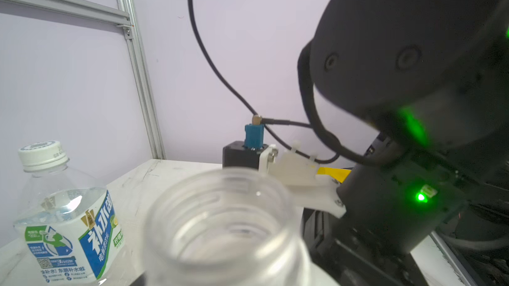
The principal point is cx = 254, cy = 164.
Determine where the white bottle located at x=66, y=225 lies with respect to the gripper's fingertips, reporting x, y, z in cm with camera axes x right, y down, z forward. (-16.7, 0.2, 9.4)
